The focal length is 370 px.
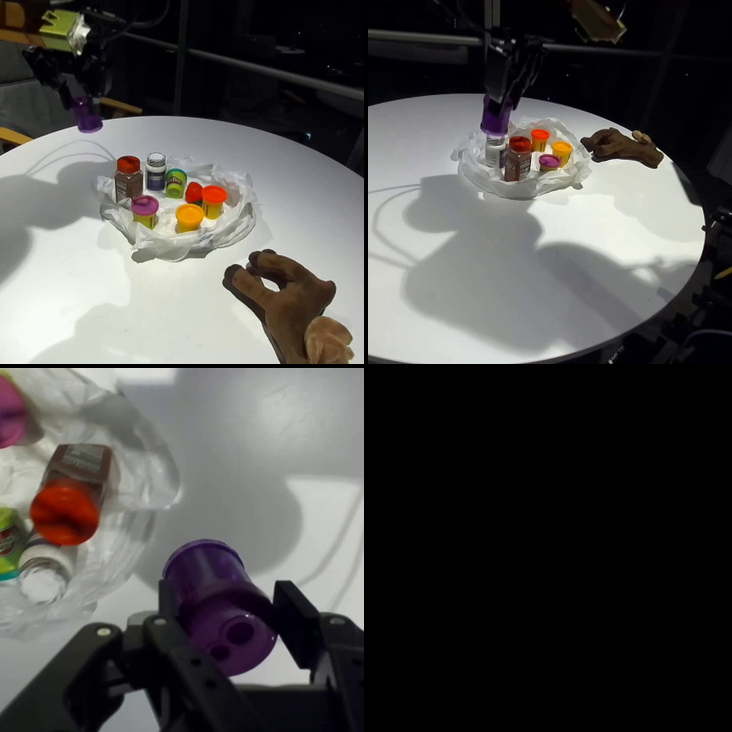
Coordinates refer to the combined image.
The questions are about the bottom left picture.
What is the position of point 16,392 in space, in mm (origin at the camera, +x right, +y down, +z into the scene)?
(-109, -104, 238)

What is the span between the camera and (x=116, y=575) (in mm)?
352

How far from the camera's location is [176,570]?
0.182 meters

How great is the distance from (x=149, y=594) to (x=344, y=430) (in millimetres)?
253

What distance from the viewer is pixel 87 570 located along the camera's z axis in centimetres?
36.0

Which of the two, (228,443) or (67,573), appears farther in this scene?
(228,443)

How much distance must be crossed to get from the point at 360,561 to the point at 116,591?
275 mm

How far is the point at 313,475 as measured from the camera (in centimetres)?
35.7

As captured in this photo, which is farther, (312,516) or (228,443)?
(312,516)

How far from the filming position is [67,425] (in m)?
0.270

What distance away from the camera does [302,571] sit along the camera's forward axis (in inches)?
16.84

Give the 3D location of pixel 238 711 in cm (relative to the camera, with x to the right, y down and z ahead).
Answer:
(1.1, 3.3, 7.7)

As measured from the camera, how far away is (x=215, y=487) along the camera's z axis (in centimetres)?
35.4

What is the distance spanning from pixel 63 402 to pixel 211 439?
12.8cm

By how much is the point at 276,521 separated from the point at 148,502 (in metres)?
0.142

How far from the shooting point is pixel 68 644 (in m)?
0.109
